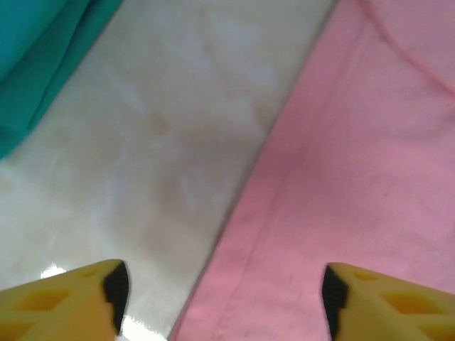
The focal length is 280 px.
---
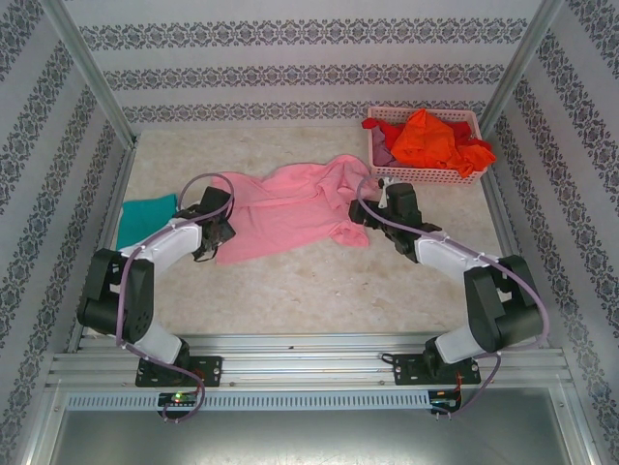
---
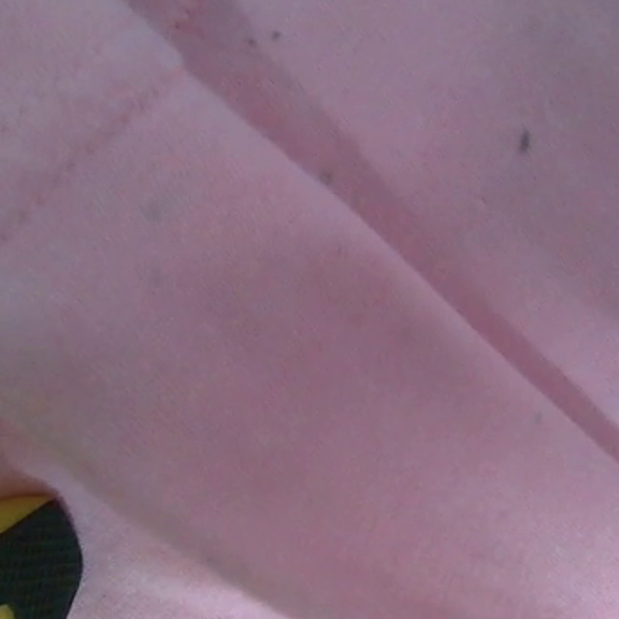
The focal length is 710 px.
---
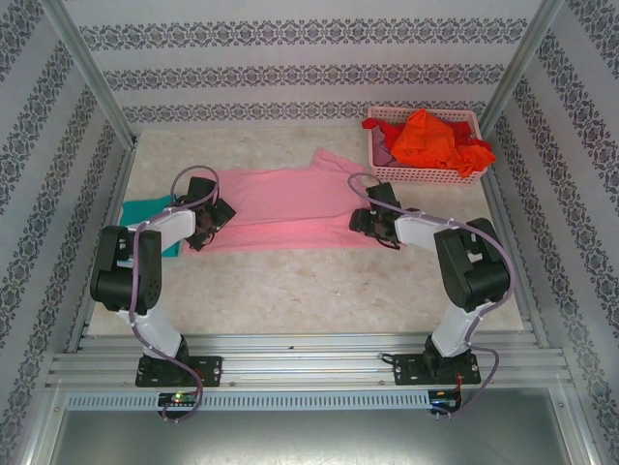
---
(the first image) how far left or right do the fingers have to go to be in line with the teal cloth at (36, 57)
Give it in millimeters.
left: 74 mm

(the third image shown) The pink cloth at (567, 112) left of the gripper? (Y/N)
N

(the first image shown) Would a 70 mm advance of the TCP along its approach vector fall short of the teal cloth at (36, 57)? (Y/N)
N

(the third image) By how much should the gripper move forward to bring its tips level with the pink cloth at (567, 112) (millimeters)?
41 mm

